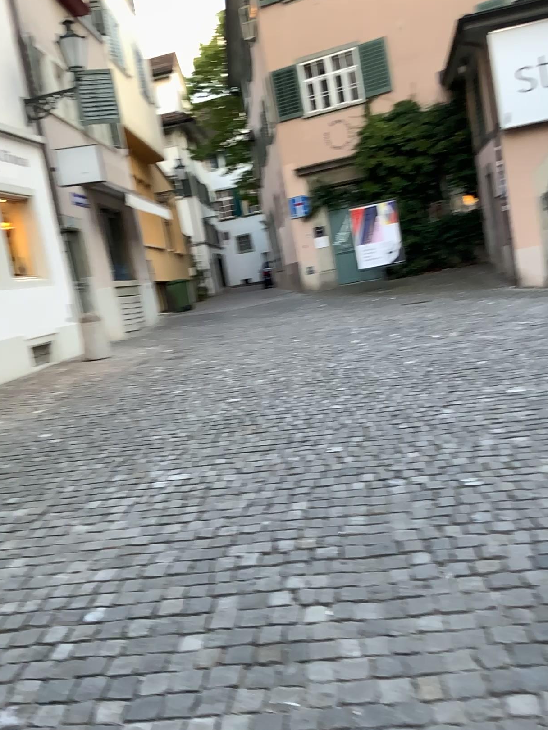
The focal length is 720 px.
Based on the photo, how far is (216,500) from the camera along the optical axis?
3805mm

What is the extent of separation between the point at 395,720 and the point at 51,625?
4.53 ft

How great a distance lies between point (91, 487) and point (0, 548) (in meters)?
0.84

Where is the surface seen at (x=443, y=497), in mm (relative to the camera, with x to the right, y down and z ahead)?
(801, 629, 3396)

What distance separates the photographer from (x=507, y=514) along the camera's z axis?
309 cm

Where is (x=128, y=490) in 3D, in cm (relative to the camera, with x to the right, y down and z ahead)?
(-83, 72, 416)

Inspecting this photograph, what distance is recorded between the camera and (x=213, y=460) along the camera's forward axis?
4.57 meters

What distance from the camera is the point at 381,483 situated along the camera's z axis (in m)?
3.71

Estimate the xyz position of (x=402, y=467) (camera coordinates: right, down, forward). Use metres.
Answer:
(0.70, 0.56, 3.93)

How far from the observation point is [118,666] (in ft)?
7.78

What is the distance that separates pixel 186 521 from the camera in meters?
3.56

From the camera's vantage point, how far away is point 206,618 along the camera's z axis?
258 centimetres

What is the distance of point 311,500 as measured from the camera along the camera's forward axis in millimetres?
3621

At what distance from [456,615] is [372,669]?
38 centimetres

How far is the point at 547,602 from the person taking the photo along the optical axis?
2.36m
